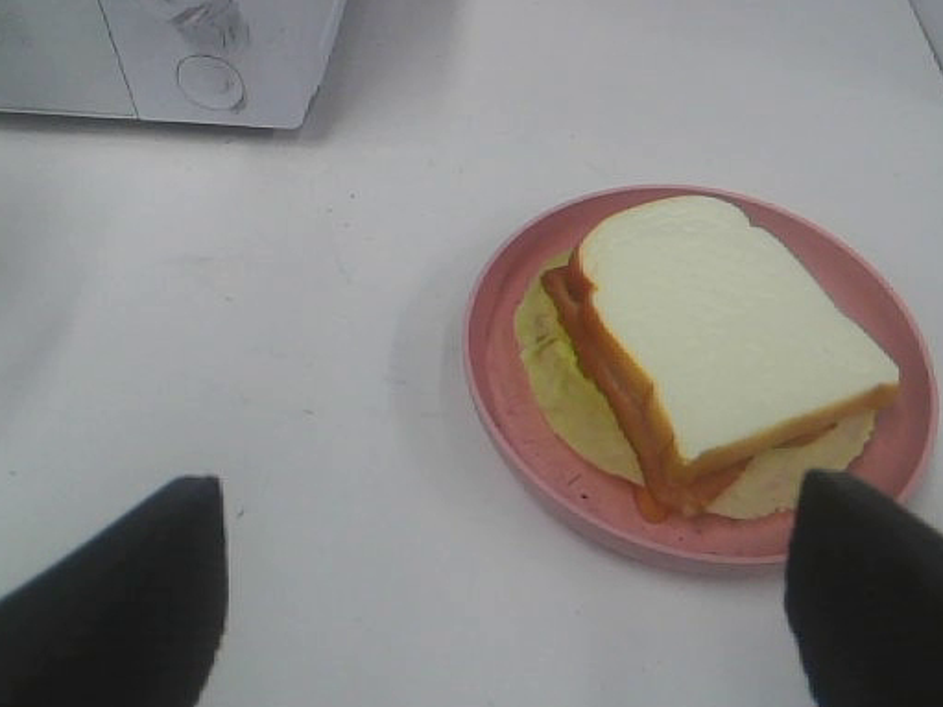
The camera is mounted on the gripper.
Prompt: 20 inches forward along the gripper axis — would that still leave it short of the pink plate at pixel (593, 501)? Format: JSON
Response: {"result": false}

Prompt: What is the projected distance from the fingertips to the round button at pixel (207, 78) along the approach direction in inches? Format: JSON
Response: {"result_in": 16.2}

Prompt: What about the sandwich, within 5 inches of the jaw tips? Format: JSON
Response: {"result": false}

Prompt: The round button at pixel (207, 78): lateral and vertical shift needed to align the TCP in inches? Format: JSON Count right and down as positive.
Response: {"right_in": -6.0, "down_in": -0.2}

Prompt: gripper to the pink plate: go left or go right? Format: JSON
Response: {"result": "right"}

